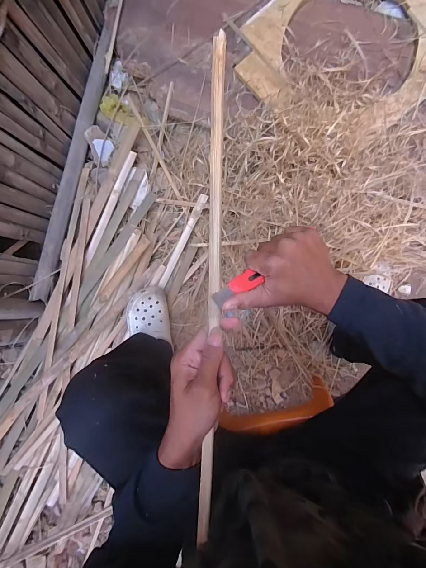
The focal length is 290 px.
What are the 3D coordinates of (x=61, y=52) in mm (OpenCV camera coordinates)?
(-367, -563, 716)

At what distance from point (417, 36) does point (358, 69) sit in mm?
144

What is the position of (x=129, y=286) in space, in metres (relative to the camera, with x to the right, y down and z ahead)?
(-0.220, 0.007, 0.776)

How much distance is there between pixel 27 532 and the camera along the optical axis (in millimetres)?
750

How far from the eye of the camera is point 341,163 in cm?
66.6

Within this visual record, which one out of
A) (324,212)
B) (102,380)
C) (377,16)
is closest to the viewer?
(102,380)

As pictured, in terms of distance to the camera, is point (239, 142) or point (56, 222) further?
point (56, 222)

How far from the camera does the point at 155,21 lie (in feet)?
2.596

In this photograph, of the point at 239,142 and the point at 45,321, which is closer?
the point at 239,142

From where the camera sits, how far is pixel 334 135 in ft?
2.161

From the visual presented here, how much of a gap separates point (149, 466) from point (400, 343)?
1.032 feet

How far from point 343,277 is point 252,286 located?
0.349ft

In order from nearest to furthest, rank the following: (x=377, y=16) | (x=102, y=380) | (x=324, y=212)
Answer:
(x=102, y=380) < (x=324, y=212) < (x=377, y=16)

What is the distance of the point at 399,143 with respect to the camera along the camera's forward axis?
2.294ft

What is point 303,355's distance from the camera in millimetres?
753

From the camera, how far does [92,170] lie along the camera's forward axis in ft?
2.659

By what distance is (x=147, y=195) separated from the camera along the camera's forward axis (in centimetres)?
78.1

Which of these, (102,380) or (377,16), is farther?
(377,16)

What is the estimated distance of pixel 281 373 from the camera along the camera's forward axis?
2.580 feet

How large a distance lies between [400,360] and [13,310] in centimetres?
76.9

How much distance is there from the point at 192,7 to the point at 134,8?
16.2 centimetres

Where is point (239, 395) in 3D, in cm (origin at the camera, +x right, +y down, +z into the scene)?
(7.2, 29.8, 79.1)

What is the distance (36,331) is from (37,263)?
0.176m
